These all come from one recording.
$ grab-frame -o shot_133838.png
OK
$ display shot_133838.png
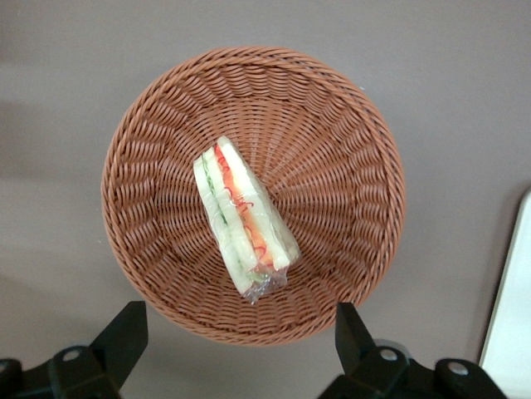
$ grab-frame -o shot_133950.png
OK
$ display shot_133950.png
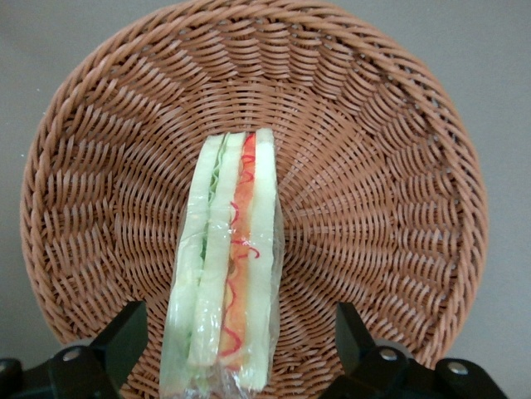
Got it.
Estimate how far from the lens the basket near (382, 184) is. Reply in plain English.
It's 0.233 metres away.
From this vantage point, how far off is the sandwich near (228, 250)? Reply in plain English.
Looks like 0.161 metres.
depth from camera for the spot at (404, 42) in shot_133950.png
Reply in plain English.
Around 0.231 metres.
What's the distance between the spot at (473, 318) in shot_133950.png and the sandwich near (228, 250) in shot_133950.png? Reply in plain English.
It comes to 0.226 metres.
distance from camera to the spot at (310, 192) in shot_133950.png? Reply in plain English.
Roughly 0.235 metres.
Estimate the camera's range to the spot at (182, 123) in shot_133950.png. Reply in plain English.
Somewhere near 0.233 metres.
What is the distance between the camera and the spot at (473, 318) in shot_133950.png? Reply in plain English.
Roughly 0.263 metres.
